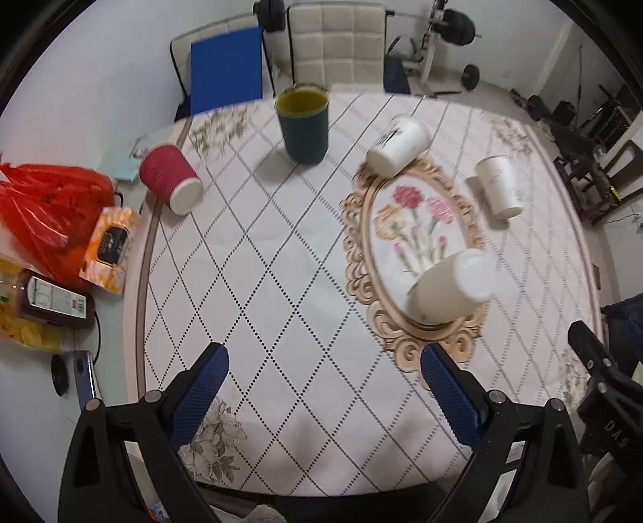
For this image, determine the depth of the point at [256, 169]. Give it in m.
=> roughly 0.353 meters
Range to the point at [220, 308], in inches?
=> roughly 11.5 inches
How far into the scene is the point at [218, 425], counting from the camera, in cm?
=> roughly 24.5 centimeters
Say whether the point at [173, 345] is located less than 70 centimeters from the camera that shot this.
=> yes
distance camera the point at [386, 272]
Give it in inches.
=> roughly 11.8 inches
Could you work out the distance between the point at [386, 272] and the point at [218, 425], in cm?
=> roughly 29.5 centimeters
